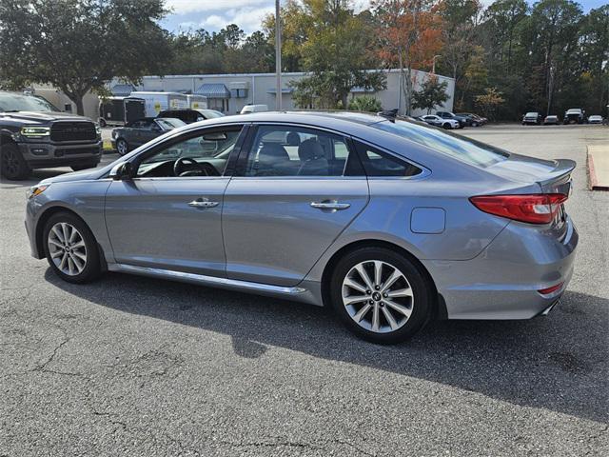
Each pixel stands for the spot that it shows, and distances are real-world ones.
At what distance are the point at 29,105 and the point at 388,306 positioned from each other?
12450 mm

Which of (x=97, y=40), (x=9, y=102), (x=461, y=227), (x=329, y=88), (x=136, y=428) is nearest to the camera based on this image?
(x=136, y=428)

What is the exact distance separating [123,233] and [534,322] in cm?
347

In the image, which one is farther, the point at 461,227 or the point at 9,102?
the point at 9,102

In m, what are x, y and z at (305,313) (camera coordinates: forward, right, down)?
(4.08, 0.01, 0.70)

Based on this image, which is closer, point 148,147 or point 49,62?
point 148,147

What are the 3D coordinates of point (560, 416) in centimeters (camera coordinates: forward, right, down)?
(270, 139, 102)

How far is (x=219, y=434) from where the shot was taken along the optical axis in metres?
2.58

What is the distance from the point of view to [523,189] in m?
3.07

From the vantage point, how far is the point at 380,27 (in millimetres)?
43688

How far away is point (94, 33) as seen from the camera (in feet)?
60.3

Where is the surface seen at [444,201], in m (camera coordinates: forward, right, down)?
(3.17, 0.89, -0.17)

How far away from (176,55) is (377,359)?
70.3ft

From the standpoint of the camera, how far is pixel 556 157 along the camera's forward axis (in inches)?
666

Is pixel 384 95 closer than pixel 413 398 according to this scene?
No

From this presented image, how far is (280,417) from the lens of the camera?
8.93 ft

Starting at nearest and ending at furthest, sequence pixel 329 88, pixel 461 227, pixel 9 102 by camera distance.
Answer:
pixel 461 227
pixel 9 102
pixel 329 88

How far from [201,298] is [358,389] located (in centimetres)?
193

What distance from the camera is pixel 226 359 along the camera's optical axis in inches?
132

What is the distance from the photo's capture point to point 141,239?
4.29 m

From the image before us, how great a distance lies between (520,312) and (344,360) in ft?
3.80

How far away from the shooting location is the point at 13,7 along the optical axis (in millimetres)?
17406

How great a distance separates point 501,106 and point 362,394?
7718cm
